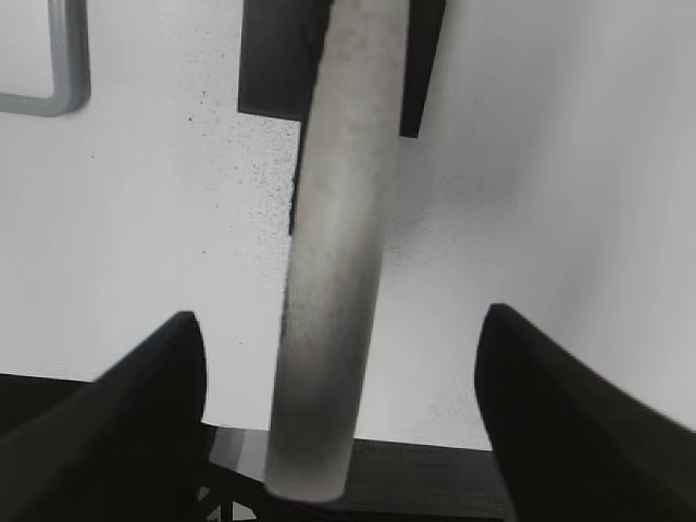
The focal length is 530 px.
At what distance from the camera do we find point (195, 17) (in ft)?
0.704

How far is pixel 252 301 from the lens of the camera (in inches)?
10.85

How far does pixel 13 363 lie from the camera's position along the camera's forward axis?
0.287 metres

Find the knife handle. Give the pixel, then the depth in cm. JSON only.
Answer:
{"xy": [332, 250], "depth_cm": 9.9}

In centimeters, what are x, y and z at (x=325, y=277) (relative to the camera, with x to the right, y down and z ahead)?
(-0.5, 0.7, 10.1)

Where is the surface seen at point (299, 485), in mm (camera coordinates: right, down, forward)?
(-11, 53, 117)

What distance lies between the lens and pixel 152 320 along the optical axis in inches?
10.95

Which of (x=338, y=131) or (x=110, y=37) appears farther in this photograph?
(x=110, y=37)

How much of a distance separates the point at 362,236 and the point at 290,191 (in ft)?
0.507

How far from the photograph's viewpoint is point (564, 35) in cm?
22.2

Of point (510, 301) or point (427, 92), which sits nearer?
point (427, 92)

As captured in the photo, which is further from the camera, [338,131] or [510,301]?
[510,301]

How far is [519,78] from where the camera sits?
229mm

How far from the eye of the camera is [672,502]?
5.6 cm

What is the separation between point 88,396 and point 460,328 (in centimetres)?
22.9

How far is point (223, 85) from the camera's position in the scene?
0.227m

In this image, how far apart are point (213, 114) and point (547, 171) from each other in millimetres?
153

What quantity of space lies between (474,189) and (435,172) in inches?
0.83
